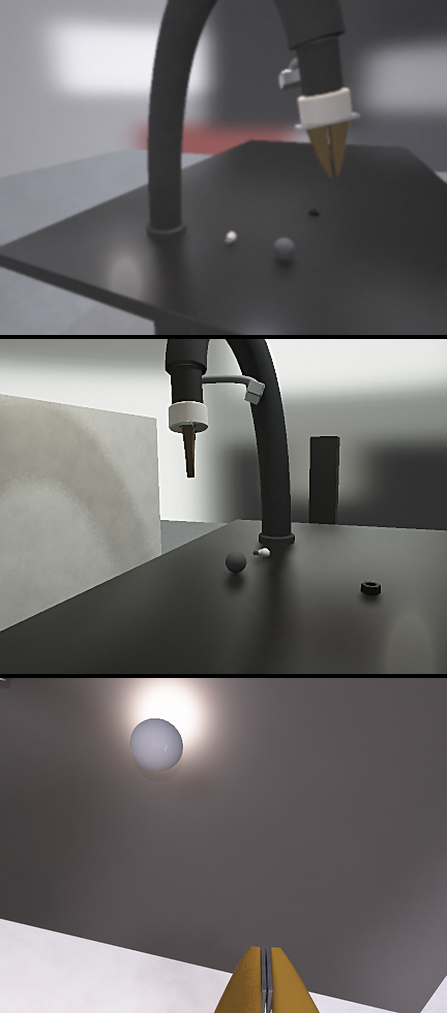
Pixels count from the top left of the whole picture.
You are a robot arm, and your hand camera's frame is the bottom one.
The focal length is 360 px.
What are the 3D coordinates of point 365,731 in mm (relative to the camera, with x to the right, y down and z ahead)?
(128, -103, 318)

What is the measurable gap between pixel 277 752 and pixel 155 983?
2.089 ft

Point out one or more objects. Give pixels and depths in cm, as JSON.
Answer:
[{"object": "ball", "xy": [156, 744], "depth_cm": 26.2}]

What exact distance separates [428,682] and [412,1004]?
1.271ft

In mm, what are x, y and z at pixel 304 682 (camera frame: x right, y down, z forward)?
(68, -137, 297)

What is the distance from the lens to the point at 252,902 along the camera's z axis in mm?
366

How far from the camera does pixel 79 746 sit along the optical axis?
293 mm

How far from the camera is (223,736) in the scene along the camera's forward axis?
0.998ft

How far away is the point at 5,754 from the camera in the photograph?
0.289 metres

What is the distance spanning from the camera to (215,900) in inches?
14.16

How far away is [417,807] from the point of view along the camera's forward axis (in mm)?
352

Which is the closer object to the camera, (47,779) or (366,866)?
(47,779)

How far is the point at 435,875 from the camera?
386 millimetres

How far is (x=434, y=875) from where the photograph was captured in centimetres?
38.5

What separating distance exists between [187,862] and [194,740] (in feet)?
0.364

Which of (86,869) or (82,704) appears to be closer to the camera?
(82,704)

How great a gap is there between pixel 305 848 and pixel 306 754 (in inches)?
3.56
